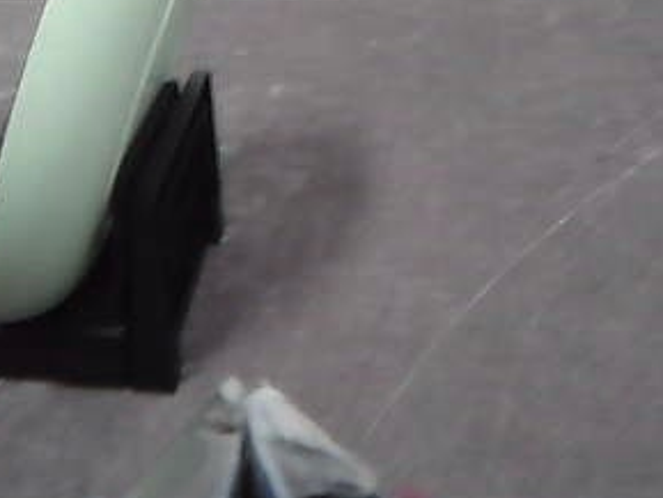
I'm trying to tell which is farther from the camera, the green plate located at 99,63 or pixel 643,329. Pixel 643,329
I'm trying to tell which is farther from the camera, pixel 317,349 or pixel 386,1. Pixel 386,1
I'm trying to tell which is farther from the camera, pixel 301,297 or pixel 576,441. Pixel 301,297
